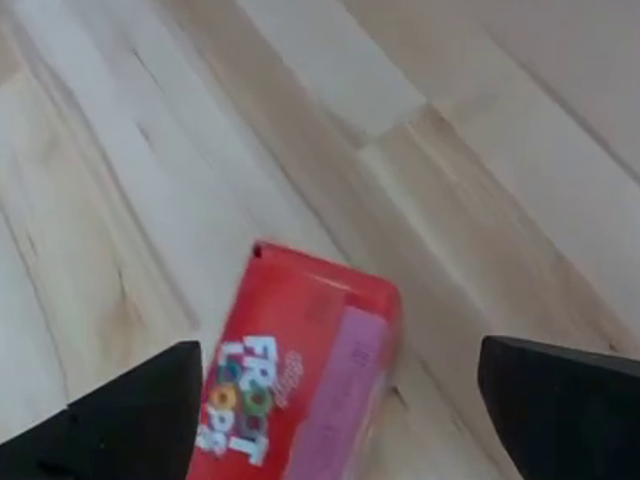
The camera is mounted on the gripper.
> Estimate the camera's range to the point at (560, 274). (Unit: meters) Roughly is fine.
0.26 meters
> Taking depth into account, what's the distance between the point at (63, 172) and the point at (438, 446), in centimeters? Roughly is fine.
26 centimeters
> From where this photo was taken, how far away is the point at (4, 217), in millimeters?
324 millimeters
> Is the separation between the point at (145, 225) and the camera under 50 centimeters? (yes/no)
yes
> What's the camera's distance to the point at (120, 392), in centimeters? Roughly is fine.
8 centimeters
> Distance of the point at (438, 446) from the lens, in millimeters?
251 millimeters
